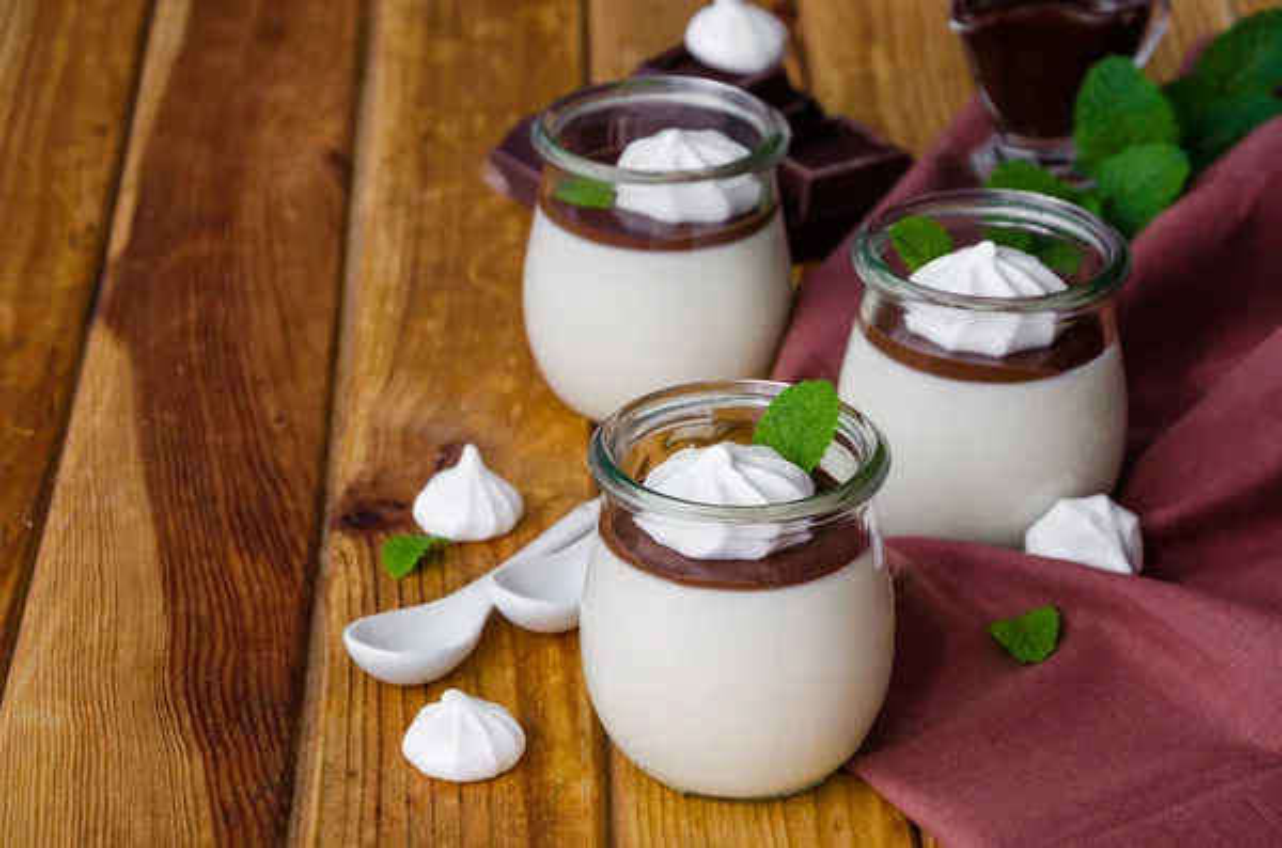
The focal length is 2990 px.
the glass jar with panna cotta seen at (733, 594) depth from viewpoint (centimeters): 63.4
distance the chocolate bar piece seen at (838, 174) to the glass jar with panna cotta seen at (733, 594) (centimeters): 25.9
the scattered meringue cookie seen at (725, 490) to the surface at (411, 633) dist (centimeters): 10.4
the chocolate bar piece seen at (838, 174) distance from lens (centimeters): 86.6
